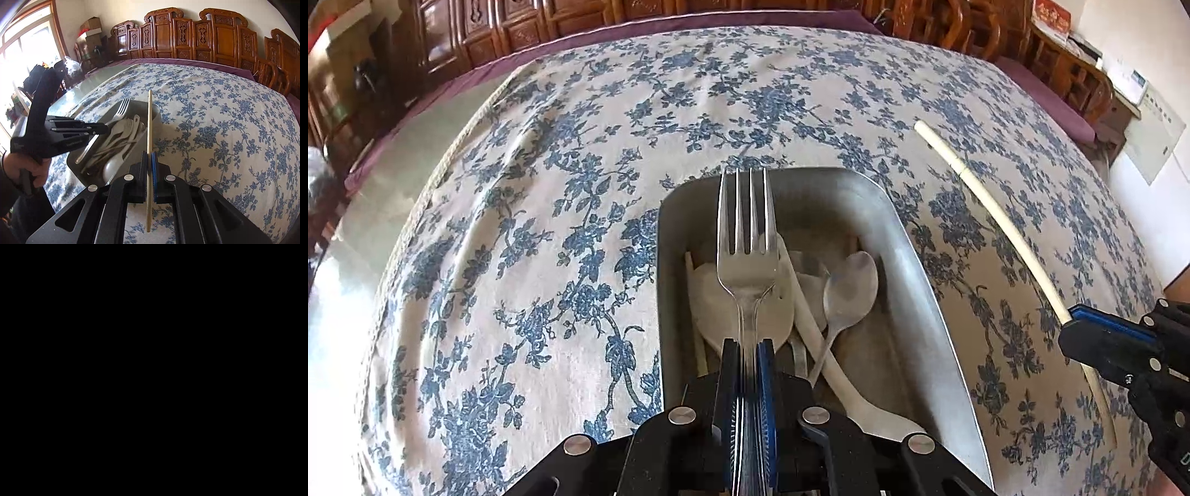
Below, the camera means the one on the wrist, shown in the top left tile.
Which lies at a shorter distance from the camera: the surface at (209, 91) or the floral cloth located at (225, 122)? The floral cloth located at (225, 122).
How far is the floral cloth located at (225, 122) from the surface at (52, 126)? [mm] 356 mm.
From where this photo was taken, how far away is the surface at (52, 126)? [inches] 5 in.
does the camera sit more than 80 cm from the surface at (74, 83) Yes.
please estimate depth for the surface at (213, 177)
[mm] 164 mm.
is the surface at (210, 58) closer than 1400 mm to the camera Yes.
